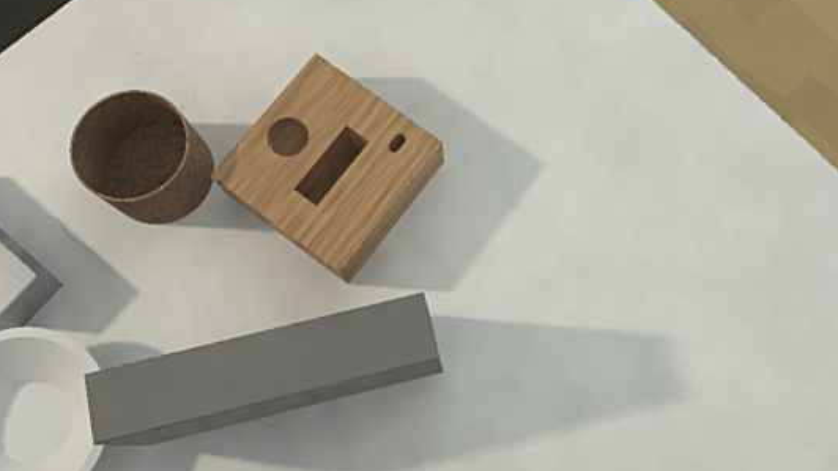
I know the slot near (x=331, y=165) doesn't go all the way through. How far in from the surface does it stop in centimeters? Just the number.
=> 3
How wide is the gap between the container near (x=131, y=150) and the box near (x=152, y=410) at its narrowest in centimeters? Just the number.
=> 8
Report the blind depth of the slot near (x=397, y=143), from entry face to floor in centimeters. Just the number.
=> 1
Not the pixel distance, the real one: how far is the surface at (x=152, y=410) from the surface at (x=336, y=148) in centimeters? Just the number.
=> 15
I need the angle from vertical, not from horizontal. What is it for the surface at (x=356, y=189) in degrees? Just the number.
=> 90
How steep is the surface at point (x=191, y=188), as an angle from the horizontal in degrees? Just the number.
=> 90
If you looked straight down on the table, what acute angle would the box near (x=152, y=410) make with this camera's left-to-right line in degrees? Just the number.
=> 13
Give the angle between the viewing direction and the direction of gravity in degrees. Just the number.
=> 14
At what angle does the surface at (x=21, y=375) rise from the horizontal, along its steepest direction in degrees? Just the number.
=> 42
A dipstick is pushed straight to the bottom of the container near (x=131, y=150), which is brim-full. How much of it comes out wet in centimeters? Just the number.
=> 4
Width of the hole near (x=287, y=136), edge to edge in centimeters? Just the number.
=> 2
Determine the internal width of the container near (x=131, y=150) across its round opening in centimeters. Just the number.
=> 5
